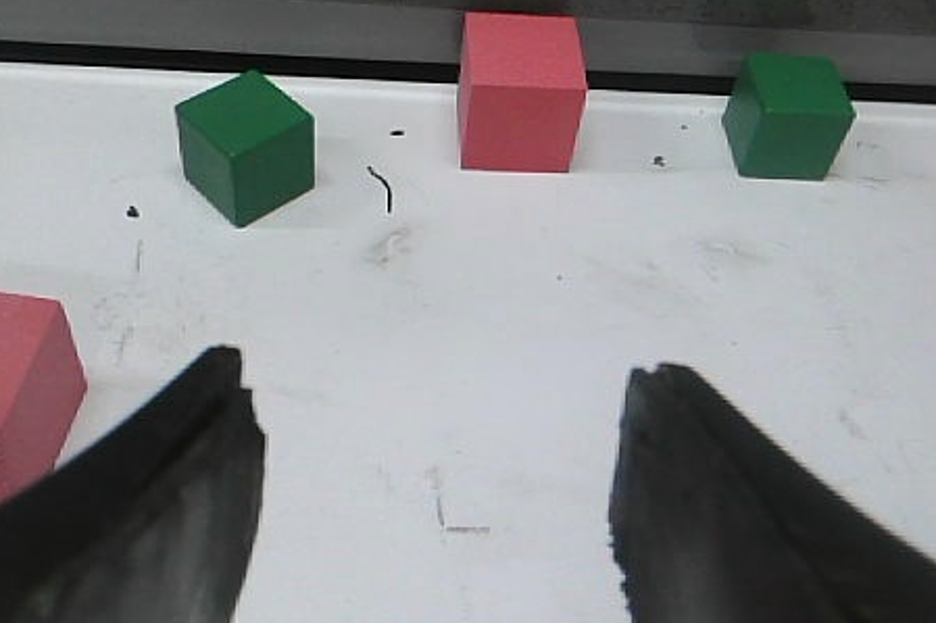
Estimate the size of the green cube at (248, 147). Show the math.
True size ≈ 6.6 cm
Opposite edges: (218, 86), (278, 207)
Size in the image = √((278 - 218)² + (207 - 86)²) = 135 px
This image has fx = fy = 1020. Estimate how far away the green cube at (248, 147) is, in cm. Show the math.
Depth = focal length · true size / size in the image = 1020 · 6.6 / 135 = 49.9 cm
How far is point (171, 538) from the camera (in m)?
0.088
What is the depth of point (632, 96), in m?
0.601
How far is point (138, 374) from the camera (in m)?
0.439
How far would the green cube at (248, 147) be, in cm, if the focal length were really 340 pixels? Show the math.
Depth = focal length · true size / size in the image = 340 · 6.6 / 135 = 16.6 cm
